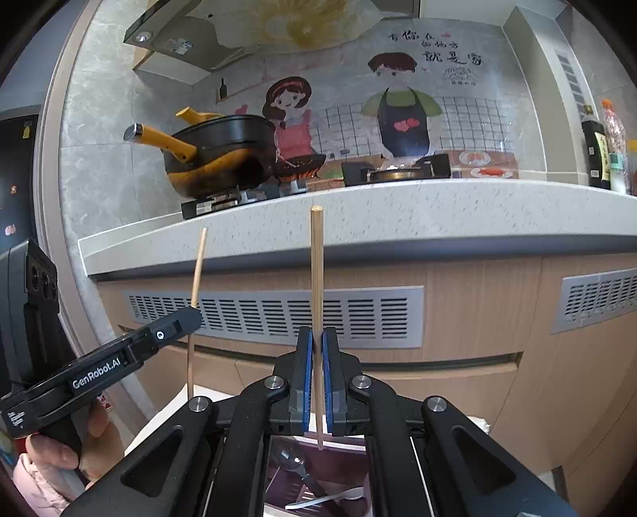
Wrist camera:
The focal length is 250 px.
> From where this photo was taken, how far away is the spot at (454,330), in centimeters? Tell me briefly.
From where the picture was taken, the spot at (454,330) is about 24.9 centimeters away.
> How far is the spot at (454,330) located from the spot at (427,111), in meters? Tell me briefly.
The spot at (427,111) lies at a distance from the spot at (454,330) of about 0.719 meters.
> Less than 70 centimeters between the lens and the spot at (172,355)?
Yes.
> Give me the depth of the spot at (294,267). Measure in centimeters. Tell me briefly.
The spot at (294,267) lies at roughly 28.5 centimeters from the camera.
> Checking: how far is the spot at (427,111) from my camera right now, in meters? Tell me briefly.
The camera sees the spot at (427,111) at a depth of 0.614 meters.
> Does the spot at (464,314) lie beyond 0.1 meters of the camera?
Yes.
